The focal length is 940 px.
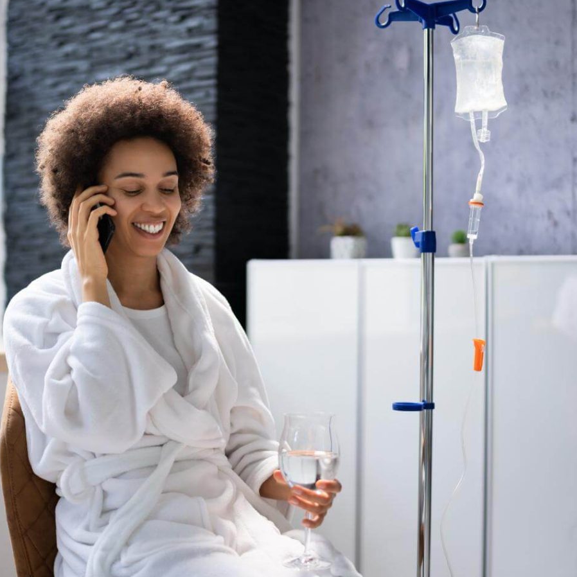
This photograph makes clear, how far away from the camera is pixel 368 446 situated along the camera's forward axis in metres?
3.32

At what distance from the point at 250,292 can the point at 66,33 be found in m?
1.49

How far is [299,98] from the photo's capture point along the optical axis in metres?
4.11

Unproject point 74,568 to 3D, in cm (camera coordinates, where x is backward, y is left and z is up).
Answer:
(-176, 40, -53)

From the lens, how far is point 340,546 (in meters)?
3.36

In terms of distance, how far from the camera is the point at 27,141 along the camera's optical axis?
426 cm

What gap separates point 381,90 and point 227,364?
6.94 ft

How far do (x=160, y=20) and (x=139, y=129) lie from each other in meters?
2.03

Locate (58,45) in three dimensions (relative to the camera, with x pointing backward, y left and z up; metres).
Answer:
(-4.16, 1.01, 1.07)

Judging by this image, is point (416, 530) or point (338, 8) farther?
point (338, 8)

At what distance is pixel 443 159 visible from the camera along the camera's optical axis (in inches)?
144

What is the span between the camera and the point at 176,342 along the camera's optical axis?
1963 mm

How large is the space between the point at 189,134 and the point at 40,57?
241cm

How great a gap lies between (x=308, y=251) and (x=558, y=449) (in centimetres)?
149

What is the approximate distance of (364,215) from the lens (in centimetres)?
388

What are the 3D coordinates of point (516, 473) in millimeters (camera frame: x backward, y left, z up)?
(-3016, -732, -594)

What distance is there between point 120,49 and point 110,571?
275 centimetres

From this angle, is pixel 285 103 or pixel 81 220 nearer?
pixel 81 220

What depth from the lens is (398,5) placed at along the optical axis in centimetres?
180

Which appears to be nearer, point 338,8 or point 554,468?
point 554,468

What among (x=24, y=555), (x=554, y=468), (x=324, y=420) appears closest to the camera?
(x=324, y=420)

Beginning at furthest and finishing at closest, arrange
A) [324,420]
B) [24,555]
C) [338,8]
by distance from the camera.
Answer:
[338,8] > [24,555] > [324,420]

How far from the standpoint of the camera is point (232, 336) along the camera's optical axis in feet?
6.85
